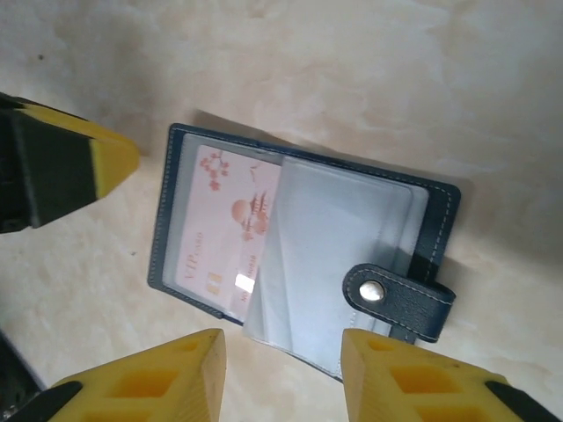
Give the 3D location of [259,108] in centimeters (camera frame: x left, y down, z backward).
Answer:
(1.2, -5.8, -19.0)

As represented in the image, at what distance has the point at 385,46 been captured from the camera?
0.507 feet

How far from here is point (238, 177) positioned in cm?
18.6

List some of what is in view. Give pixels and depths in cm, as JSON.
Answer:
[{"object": "whitish card", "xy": [230, 230], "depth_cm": 19.0}]

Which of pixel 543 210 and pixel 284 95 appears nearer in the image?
pixel 543 210

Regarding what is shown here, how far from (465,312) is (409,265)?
3.0 cm

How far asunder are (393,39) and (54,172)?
0.18 metres

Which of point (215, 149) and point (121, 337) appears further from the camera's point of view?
point (121, 337)

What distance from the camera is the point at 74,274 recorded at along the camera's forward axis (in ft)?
0.95

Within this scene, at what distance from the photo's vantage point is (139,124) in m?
0.24

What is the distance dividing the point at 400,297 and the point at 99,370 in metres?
0.11

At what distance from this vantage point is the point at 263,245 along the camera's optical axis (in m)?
0.18

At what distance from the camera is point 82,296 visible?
28.6cm

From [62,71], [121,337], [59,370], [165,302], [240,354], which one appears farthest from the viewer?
[59,370]

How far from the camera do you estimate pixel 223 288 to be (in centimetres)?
19.4

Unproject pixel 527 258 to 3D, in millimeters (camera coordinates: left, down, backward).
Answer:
(-95, 17, -132)

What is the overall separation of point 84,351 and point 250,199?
21.9cm

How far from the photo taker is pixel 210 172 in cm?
19.4
